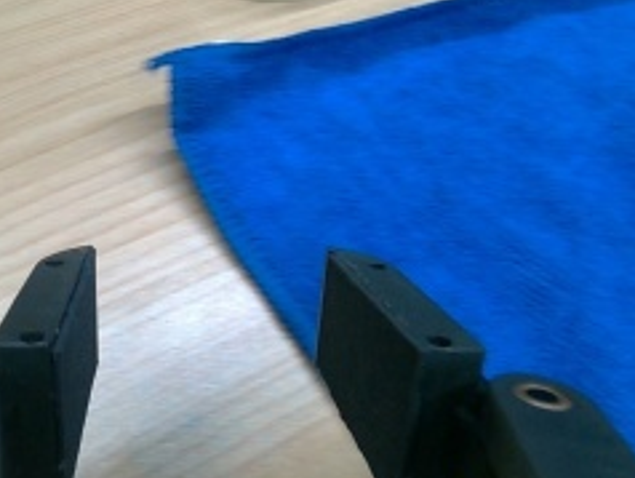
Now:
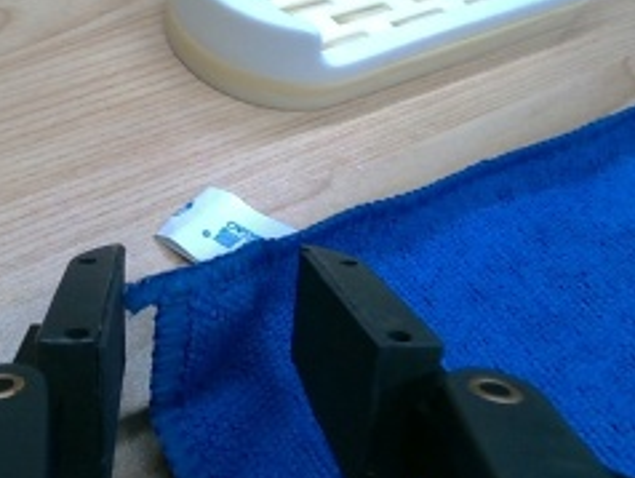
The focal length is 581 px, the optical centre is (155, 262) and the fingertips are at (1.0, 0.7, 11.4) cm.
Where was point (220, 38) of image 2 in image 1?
out of view
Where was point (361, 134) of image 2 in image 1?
[331, 13]
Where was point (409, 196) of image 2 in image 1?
[347, 27]
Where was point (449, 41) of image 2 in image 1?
out of view
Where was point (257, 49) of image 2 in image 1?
out of view
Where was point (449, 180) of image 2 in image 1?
[382, 20]
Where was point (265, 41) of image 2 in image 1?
out of view
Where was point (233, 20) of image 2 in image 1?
out of view
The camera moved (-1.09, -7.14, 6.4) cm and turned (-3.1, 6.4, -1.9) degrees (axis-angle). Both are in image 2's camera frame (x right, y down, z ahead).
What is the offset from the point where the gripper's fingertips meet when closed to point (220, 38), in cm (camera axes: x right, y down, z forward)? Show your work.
Same point in image 1: out of view, so can't triangulate
Depth ≈ 15.2 cm
Right of the camera = (x - centre x) · depth / focal length = (220 - 155) · 15.2 / 581 = 1.7 cm
Down from the camera = (y - centre y) · depth / focal length = (38 - 262) · 15.2 / 581 = -5.9 cm
Offset = (right, down, depth) - fingertips = (1.7, -5.9, 15.2) - (1.0, 0.7, 11.4) = (0.7, -6.6, 3.8) cm
Between the fingers? no
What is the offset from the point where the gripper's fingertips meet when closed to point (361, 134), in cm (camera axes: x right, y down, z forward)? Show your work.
Same point in image 1: (331, 13)
Lens distortion: small
Without the rotation = (331, 13) rotated by (3.1, -6.4, 1.9) degrees = (274, -13)
Shift in y = -13 - 134 = -147 px
Pixels from centre = -13 - 262 = -275 px
Depth = (focal length · move down - pixels from centre · move ahead) / shift = (581 · (-7.14) - (-275) · 6.4) / (-147) = (-4148.34 - (-1760)) / (-147) = -2388.34 / (-147) = 16.2 cm
Right of the camera = (x - centre x) · depth / focal length = (361 - 155) · 16.2 / 581 = 5.7 cm
Down from the camera = (y - centre y) · depth / focal length = (134 - 262) · 16.2 / 581 = -3.6 cm
Offset = (right, down, depth) - fingertips = (5.7, -3.6, 16.2) - (1.0, 0.7, 11.4) = (4.7, -4.3, 4.8) cm
Between the fingers? no
